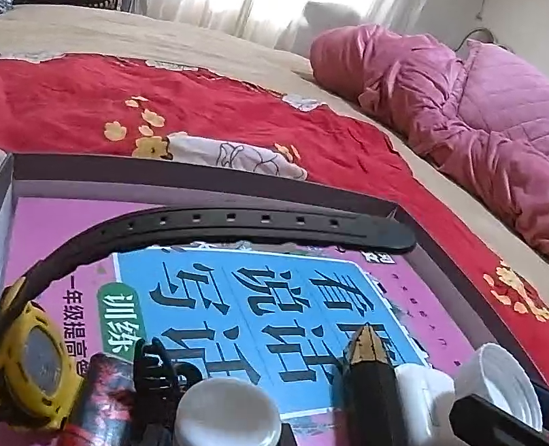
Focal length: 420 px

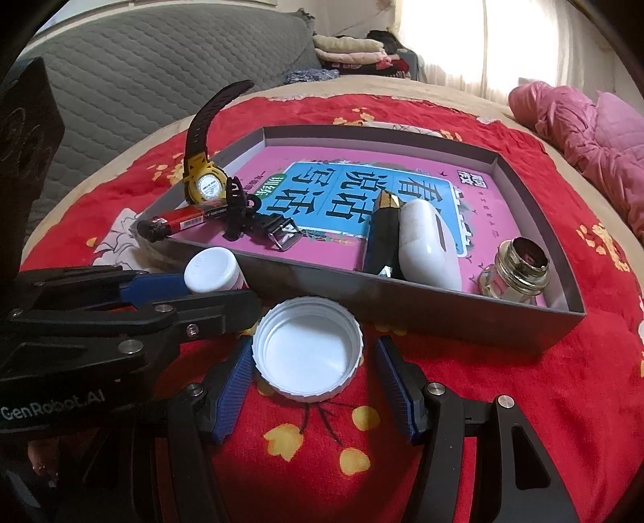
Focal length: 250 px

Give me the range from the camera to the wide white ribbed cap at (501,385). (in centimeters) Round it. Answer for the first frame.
About 17 cm

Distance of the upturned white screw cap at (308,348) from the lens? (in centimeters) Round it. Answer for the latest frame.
About 12 cm

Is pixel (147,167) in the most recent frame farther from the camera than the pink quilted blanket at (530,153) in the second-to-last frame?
No

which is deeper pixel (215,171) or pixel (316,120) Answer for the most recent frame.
Pixel (316,120)

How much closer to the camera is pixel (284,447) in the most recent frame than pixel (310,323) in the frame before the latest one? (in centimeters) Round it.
13 cm

